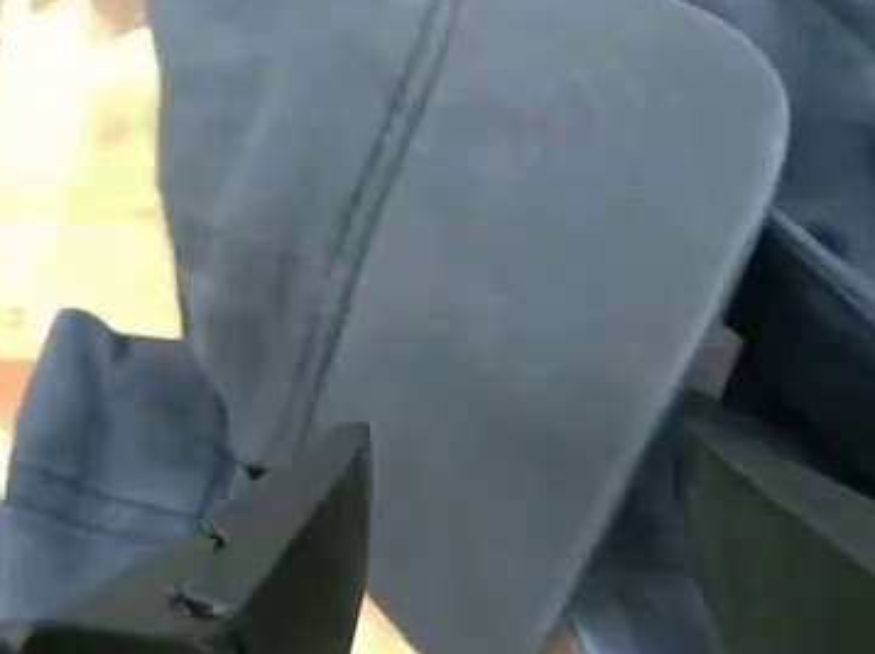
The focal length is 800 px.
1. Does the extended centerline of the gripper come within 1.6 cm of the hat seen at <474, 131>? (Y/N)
N
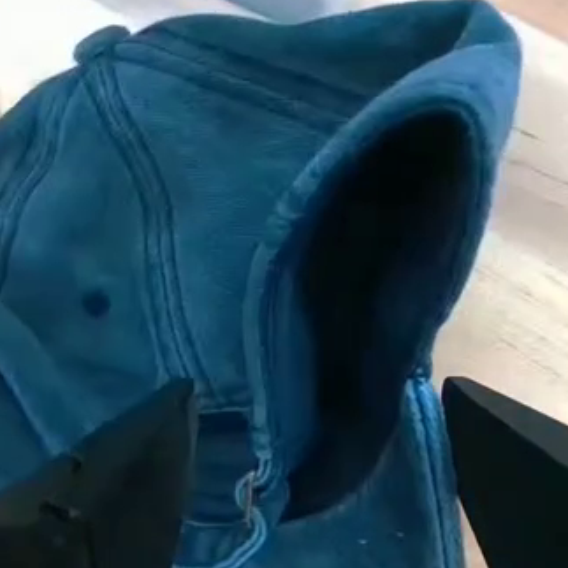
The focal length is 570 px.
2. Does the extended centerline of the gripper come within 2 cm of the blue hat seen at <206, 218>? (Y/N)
N
